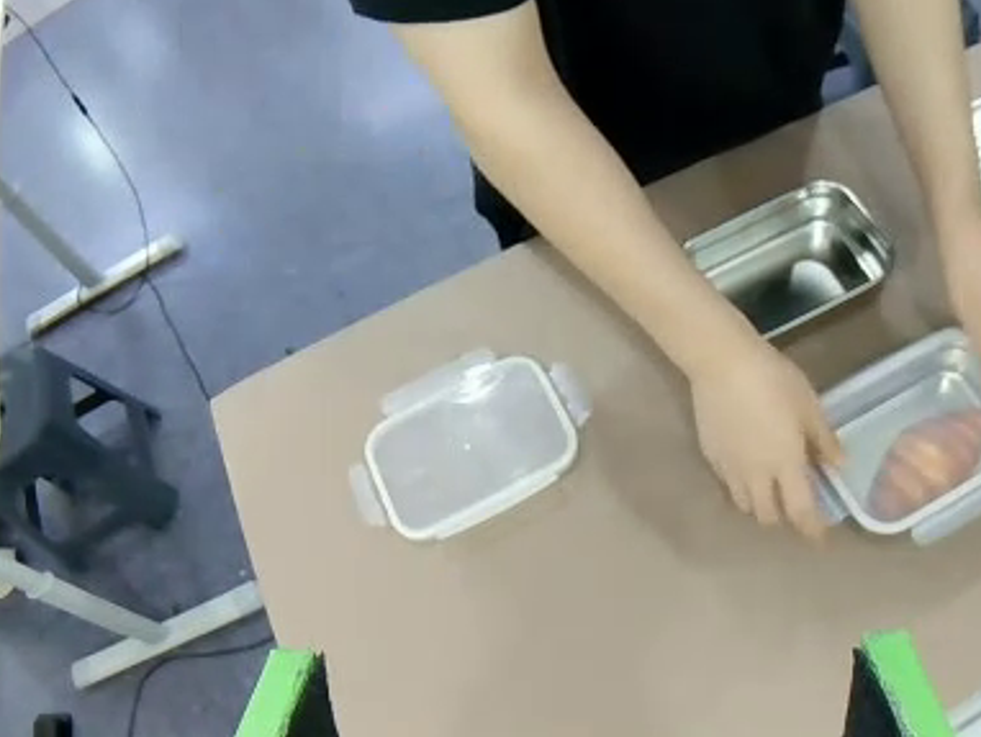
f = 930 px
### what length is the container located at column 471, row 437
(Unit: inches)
9.1 inches

